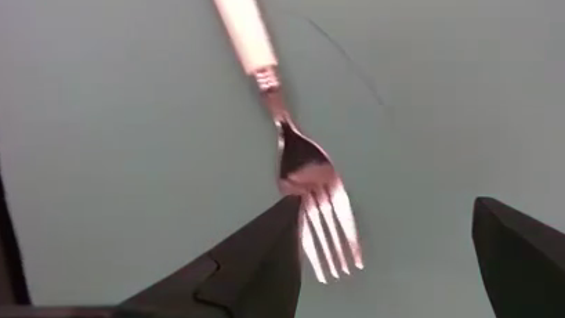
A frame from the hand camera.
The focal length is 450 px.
From the viewpoint of this photo, the point at (47, 192) is 198 mm away.
From the viewpoint of this photo, the point at (50, 39) is 199 mm away.
From the viewpoint of this photo, the point at (31, 97) is 199 mm away.
From the viewpoint of this photo, the point at (151, 118) is 193 mm away.
From the viewpoint of this photo, the point at (383, 311) is 178 mm away.
